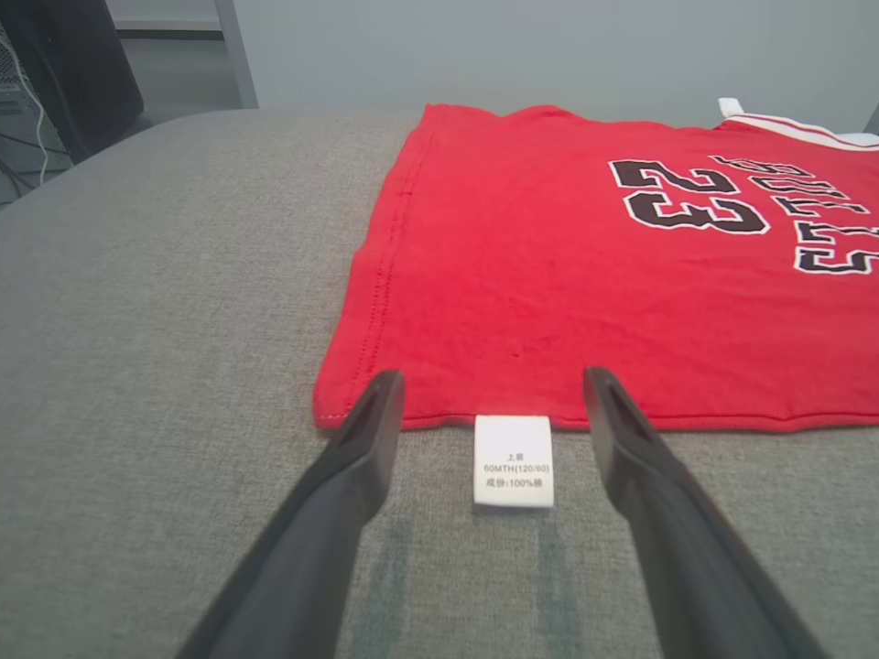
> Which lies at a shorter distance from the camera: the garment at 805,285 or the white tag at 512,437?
the white tag
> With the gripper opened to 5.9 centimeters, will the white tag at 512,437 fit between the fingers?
yes
